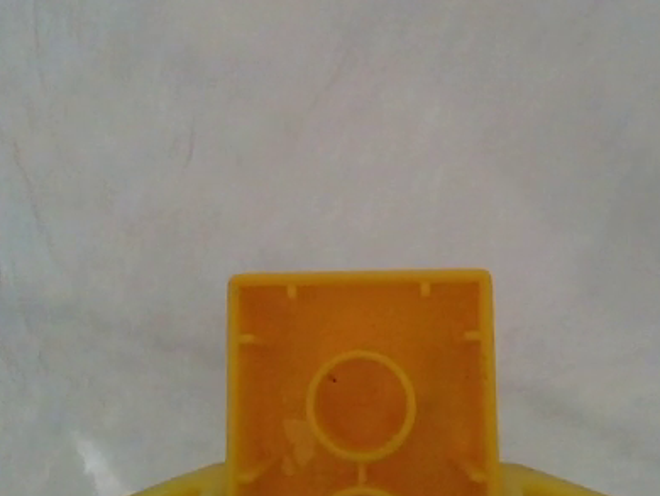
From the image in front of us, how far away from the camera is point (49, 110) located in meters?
0.184

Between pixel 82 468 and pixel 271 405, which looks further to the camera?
pixel 82 468

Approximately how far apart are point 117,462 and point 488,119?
0.404 feet

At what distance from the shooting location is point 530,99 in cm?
16.8

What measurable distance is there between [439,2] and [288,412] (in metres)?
0.134

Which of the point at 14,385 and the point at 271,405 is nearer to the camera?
the point at 271,405

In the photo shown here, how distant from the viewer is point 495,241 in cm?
16.0

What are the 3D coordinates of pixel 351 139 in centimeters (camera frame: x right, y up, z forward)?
(0.6, 2.8, 17.1)

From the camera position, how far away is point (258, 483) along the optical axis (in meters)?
0.080

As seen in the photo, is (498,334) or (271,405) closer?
(271,405)

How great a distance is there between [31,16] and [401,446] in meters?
0.173

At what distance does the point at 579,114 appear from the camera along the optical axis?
0.543 ft

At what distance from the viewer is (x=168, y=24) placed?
18.6 cm

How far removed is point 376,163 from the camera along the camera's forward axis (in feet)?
0.553

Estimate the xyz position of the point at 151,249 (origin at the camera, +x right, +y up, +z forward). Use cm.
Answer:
(-4.5, 0.0, 17.0)

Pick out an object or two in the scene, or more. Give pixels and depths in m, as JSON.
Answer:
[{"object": "yellow brick", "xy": [361, 383], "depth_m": 0.080}]

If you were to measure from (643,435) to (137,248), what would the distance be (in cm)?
12.8

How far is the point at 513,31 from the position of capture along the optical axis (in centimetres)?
17.3
